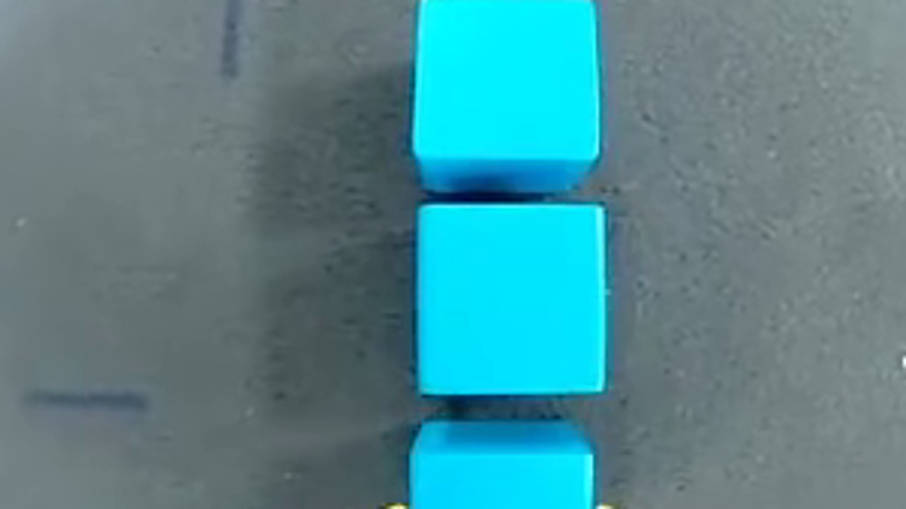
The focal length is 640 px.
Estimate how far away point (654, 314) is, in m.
0.13
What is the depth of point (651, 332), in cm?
12.9
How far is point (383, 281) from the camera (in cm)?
12.6
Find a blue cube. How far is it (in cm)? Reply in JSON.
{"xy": [507, 64], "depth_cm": 9.9}
